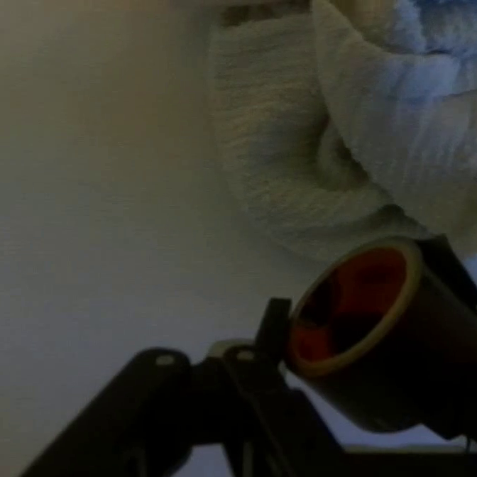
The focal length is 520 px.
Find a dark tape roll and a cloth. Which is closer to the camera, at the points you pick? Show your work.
Dark tape roll: pixel (387, 325), depth ≈ 12.3 cm
Cloth: pixel (385, 143), depth ≈ 18.7 cm
Comparison: 12.3 < 18.7
Closer: dark tape roll
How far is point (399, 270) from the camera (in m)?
0.136
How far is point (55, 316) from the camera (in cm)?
25.4
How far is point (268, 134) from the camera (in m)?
0.212
